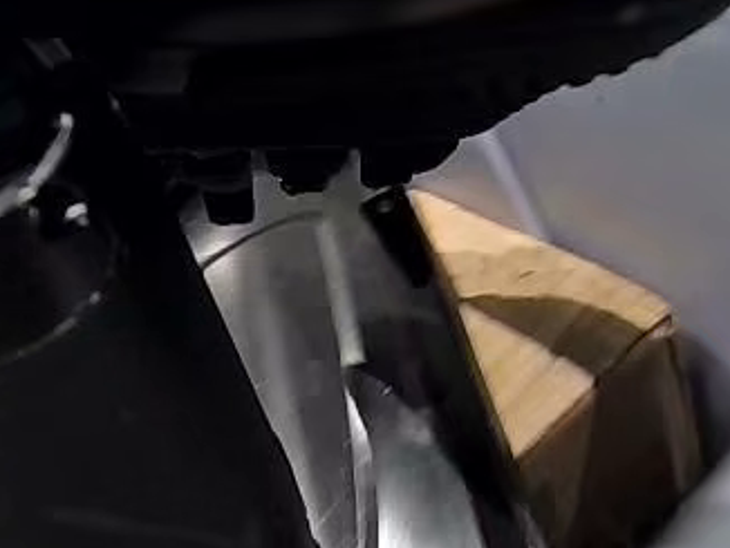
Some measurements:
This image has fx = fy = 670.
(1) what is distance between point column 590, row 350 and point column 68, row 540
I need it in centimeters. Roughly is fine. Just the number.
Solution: 21
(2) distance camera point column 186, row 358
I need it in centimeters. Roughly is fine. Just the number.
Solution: 6
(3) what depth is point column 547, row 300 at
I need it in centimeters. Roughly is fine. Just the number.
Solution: 26
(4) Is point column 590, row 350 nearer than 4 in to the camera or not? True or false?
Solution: false
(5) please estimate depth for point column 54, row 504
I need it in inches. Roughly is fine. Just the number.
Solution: 2
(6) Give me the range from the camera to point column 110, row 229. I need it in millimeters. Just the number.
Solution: 56
